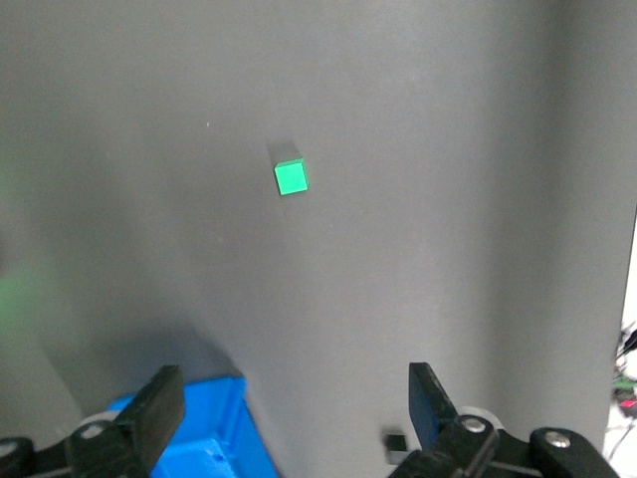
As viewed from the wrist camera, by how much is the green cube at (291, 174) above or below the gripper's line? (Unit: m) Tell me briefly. Just 0.121 m up.
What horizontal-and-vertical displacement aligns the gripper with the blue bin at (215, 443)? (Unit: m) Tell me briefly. Translate 0.131 m left and 0.232 m down.
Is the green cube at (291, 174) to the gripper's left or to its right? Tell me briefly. I'd say left.
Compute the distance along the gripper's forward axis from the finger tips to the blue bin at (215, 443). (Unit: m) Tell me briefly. Looks like 0.324 m.
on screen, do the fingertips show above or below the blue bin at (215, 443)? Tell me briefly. In the camera image, the fingertips are above the blue bin at (215, 443).
